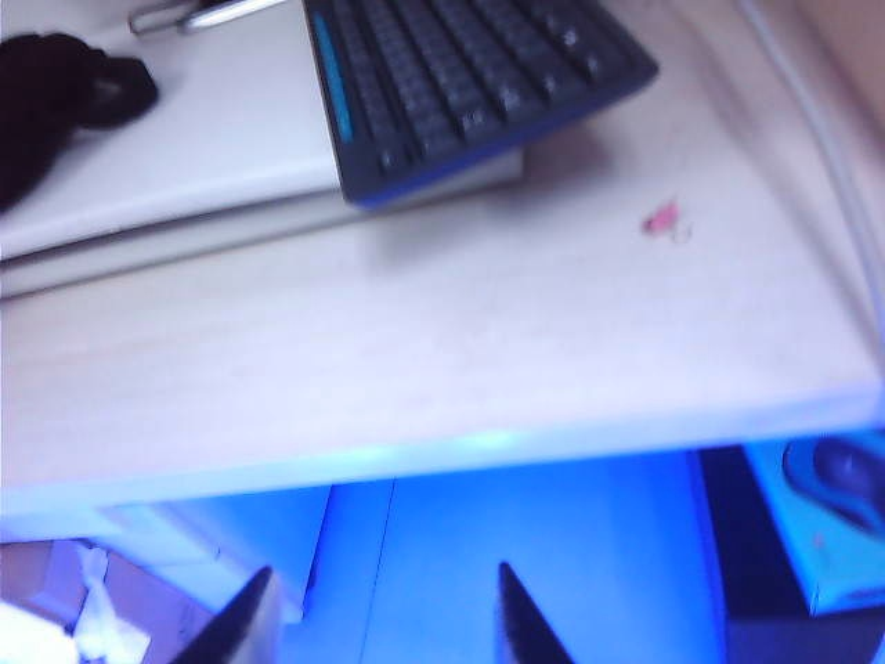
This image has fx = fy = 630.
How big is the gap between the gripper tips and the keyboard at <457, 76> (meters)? 0.26 m
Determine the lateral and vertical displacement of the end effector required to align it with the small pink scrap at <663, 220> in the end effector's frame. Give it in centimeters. 11 cm to the right, then 3 cm down
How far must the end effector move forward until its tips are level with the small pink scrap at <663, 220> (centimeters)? 22 cm
